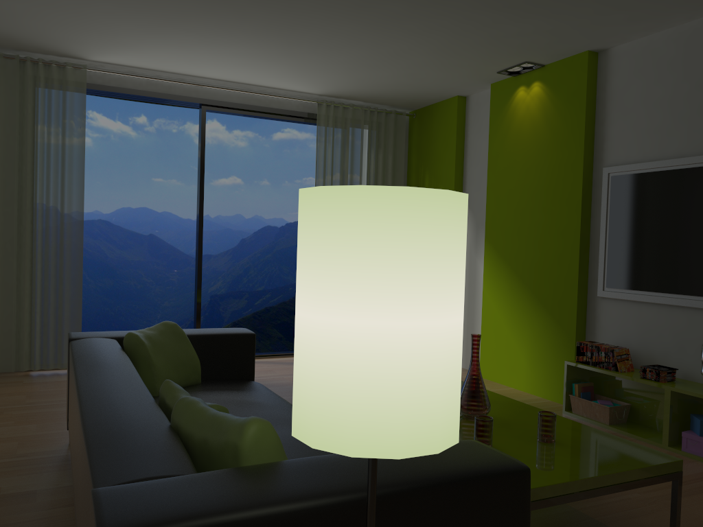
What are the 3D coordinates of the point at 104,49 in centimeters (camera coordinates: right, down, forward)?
(-195, -169, 480)

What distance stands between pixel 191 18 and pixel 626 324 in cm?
363

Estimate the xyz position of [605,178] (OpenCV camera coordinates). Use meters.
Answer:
(1.82, -0.61, 4.37)

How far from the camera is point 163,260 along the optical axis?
38.1 feet

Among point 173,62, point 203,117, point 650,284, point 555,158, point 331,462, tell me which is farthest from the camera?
point 203,117

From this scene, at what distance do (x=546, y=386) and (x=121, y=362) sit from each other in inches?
132

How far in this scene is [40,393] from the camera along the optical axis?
4.44 m

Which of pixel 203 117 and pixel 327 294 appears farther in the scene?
pixel 203 117

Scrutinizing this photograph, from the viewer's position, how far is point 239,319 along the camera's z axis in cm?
1209

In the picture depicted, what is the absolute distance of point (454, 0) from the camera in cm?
363

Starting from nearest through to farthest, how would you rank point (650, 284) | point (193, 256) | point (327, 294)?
1. point (327, 294)
2. point (650, 284)
3. point (193, 256)

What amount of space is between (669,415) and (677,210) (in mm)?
1278

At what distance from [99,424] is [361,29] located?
3291 millimetres

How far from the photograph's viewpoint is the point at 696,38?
3802mm

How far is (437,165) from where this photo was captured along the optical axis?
6169mm

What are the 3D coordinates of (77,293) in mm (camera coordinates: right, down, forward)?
(-2331, 254, 5174)

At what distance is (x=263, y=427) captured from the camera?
58.7 inches

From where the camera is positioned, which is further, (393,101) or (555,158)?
(393,101)

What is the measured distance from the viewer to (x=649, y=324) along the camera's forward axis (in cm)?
407

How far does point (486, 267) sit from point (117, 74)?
3638mm

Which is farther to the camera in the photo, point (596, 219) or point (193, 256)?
point (193, 256)

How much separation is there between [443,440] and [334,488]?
0.47 meters

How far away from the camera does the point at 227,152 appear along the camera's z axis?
11.9m
